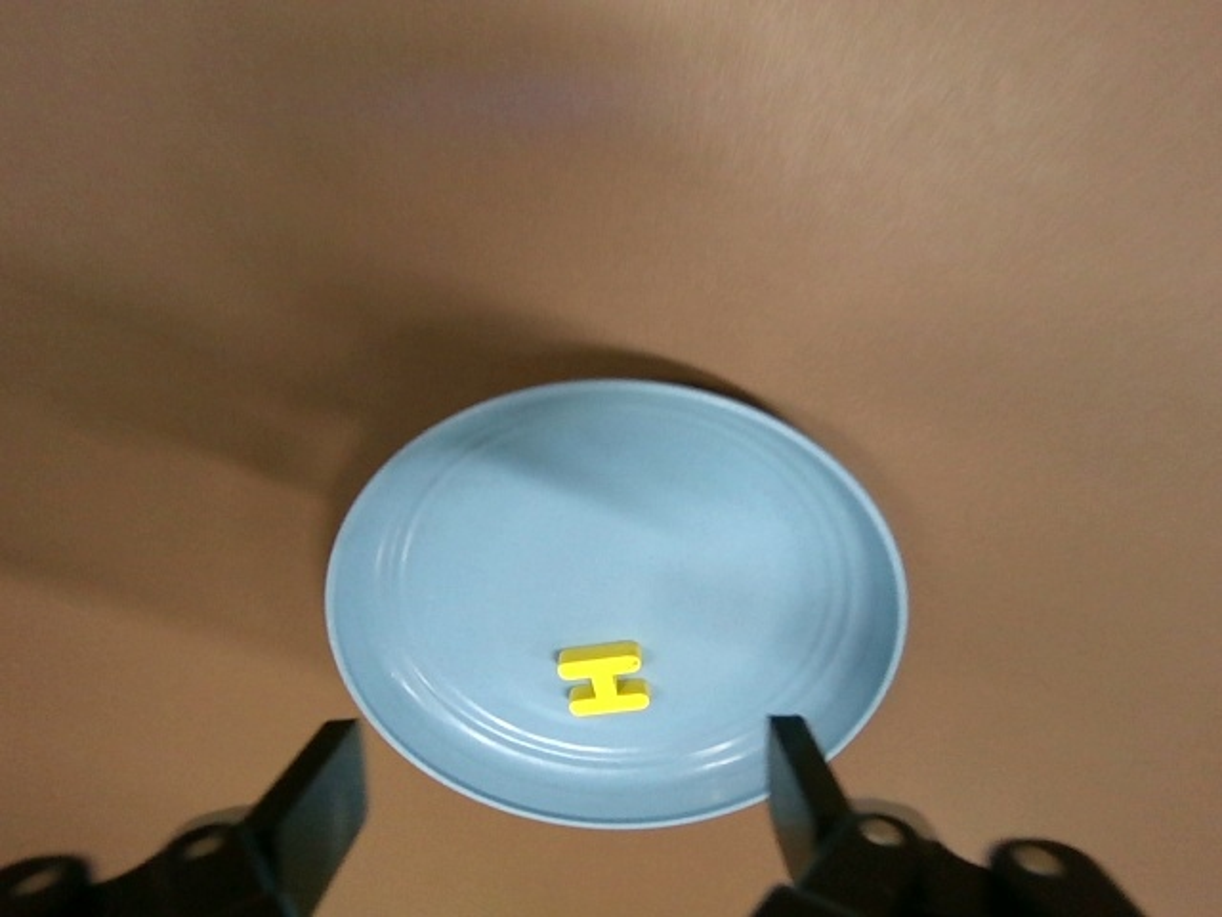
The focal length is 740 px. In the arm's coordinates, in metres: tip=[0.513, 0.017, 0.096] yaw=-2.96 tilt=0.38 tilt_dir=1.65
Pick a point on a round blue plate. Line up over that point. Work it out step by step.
Round blue plate: at (764, 528)
Where the gripper would land: (589, 505)
Error right in the image ≈ 0.060 m
Error up in the image ≈ -0.008 m
Image right, in the arm's axes = (cos(yaw), sin(yaw)) = (cos(-2.96), sin(-2.96)) = (-0.984, -0.181)
Image up, in the arm's axes = (-sin(yaw), cos(yaw)) = (0.181, -0.984)
Move = error right × image right + error up × image up = 0.060 × (-0.984, -0.181) + (-0.008) × (0.181, -0.984) = (-0.060, -0.003) m
New position = tip + move = (0.513, 0.017) + (-0.060, -0.003) = (0.453, 0.014) m
Length of the move = √((-0.060)² + (-0.003)²) = 0.060 m
Lined up already (within 0.02 m)? 0.060 ≥ 0.02, so no
